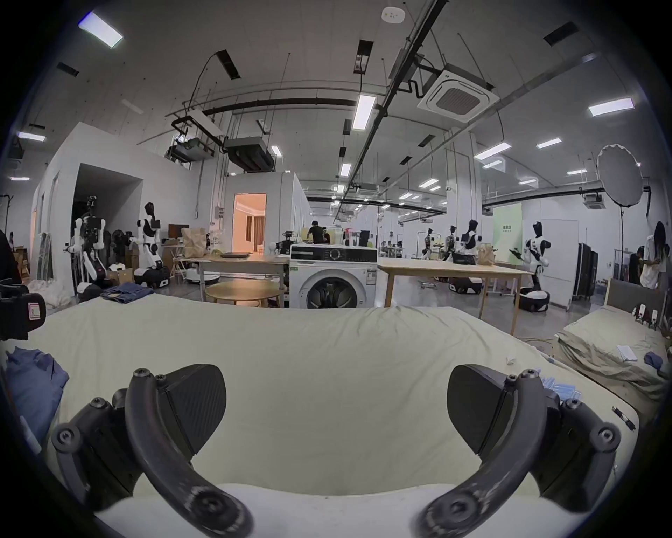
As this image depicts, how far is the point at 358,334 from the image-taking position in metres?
0.637

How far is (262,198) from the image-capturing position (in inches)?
242.55

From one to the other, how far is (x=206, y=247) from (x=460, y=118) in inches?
168.34

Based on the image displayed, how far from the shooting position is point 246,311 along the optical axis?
2.571 feet

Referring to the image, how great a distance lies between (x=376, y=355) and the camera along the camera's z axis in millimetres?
505

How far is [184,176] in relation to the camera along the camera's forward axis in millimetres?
4366

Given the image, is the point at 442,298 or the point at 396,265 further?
the point at 442,298

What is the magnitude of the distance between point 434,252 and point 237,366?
6779 millimetres

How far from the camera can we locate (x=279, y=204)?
5948 mm

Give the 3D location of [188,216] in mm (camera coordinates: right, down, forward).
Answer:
(-4404, -1569, 4765)

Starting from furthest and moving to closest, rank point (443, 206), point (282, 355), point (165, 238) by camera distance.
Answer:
point (443, 206) > point (165, 238) > point (282, 355)

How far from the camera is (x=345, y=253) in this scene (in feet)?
4.231

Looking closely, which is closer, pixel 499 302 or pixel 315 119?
pixel 499 302

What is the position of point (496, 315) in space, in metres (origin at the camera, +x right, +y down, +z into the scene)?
(2.358, 0.683, 2.252)

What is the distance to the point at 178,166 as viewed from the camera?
401.2 cm

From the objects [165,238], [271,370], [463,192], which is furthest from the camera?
[463,192]

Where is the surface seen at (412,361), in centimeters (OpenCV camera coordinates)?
(20.5, 24.5, 46.9)

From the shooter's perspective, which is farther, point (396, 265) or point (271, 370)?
point (396, 265)

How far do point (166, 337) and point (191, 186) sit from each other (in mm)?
6396

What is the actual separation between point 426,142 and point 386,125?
193.9 centimetres

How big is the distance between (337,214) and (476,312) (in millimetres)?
6552

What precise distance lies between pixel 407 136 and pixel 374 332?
816.7 cm

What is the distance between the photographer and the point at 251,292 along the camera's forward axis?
160.7cm
